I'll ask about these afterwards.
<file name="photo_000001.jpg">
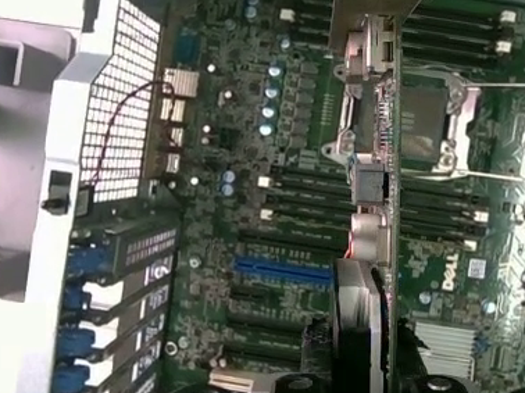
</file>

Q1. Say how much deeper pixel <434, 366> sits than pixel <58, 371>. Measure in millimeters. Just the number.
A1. 85

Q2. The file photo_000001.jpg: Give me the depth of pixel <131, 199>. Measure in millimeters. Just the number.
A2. 352

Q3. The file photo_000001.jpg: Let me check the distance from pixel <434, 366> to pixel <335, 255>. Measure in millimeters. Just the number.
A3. 103

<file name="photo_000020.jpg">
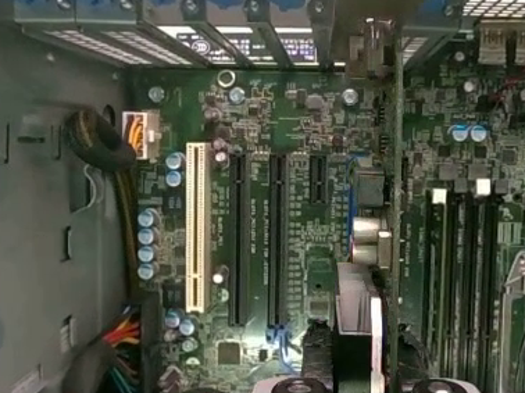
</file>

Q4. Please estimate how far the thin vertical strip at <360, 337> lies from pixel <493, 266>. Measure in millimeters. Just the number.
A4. 170

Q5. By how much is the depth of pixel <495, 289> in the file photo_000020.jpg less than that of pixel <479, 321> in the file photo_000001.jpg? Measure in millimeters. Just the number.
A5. 97

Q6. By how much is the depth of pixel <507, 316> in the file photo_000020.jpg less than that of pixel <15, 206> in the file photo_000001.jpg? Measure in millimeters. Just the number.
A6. 163

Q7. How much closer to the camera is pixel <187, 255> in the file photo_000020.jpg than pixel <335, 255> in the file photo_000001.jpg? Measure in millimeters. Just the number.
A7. 99

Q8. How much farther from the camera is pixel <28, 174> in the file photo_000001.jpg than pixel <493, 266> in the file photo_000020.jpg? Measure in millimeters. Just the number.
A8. 165

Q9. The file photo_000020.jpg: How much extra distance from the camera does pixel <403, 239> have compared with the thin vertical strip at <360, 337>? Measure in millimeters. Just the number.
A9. 149

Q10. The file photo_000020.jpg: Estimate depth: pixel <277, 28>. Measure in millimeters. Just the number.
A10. 185

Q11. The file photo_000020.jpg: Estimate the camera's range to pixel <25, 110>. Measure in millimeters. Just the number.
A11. 208

